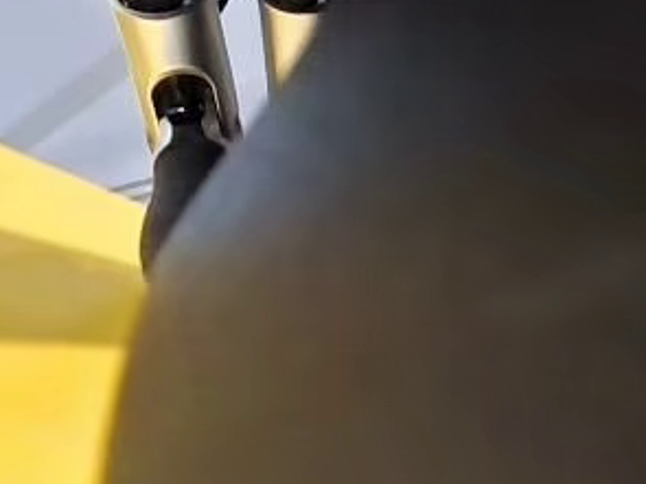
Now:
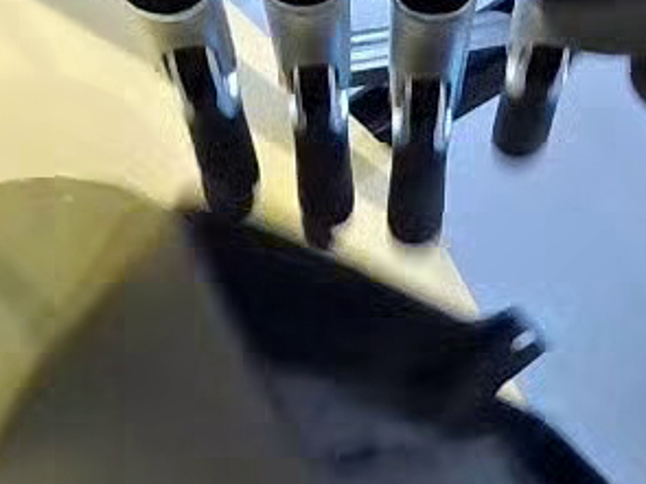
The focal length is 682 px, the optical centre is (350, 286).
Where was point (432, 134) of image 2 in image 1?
moved
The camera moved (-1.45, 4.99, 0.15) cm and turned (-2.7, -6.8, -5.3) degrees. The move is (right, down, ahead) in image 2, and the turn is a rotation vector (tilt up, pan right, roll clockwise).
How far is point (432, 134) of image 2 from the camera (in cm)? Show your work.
In image 1: it moved, so can't triangulate
Depth ≈ 15.5 cm
